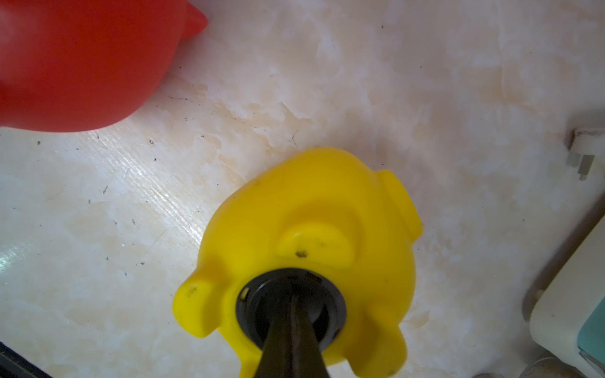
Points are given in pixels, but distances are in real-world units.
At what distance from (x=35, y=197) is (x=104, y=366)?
5.57 inches

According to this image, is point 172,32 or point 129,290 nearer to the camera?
point 172,32

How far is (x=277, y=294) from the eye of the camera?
0.090 meters

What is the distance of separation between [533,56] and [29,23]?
12.18 inches

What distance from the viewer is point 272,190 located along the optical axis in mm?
96

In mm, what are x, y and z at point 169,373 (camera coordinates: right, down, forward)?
(-118, 152, 194)

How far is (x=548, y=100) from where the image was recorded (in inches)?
7.96

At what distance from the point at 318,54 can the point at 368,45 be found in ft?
0.128

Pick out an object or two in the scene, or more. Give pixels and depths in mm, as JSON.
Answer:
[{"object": "yellow pig", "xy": [308, 205], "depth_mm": 85}]

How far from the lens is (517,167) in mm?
210

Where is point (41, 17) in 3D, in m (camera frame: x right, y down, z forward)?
(-0.080, -0.049, 0.062)

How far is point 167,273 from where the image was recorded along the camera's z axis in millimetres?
177

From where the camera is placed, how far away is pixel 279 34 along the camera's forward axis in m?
0.157

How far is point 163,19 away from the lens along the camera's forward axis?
9.7 cm

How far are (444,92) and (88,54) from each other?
225mm

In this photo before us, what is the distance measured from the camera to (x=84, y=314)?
0.565ft

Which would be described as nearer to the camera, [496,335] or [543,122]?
[543,122]

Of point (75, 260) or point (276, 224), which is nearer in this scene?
point (276, 224)
